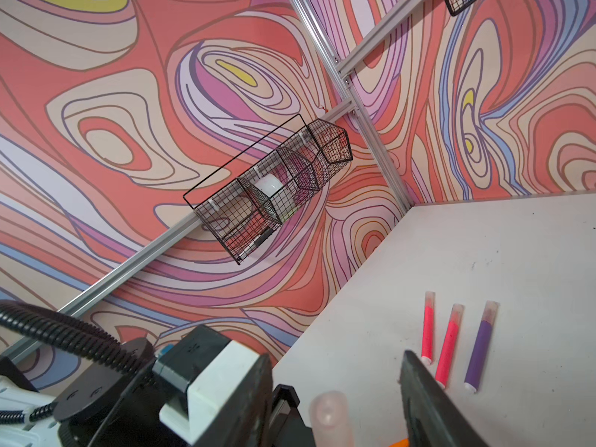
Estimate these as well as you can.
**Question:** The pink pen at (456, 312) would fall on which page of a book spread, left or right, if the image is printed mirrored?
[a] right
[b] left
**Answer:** [b]

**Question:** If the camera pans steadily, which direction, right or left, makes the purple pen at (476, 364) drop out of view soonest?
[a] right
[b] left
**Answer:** [b]

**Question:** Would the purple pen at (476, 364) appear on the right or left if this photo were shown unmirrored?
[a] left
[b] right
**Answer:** [b]

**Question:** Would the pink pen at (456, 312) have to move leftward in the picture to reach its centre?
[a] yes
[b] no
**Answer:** [a]

